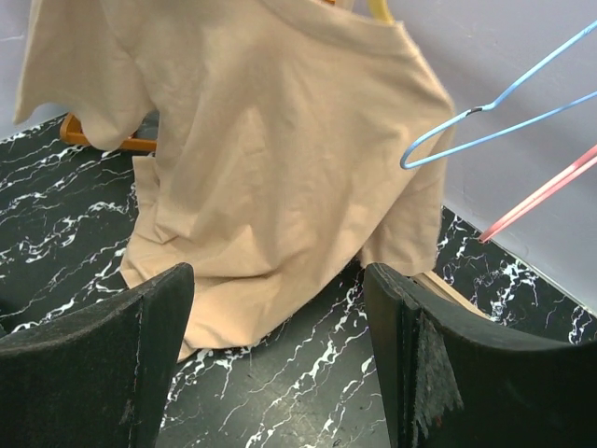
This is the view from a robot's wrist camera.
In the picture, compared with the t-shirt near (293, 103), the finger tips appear lower.
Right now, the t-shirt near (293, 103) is 27.0 cm from the gripper tips.
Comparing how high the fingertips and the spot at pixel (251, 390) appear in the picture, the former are higher.
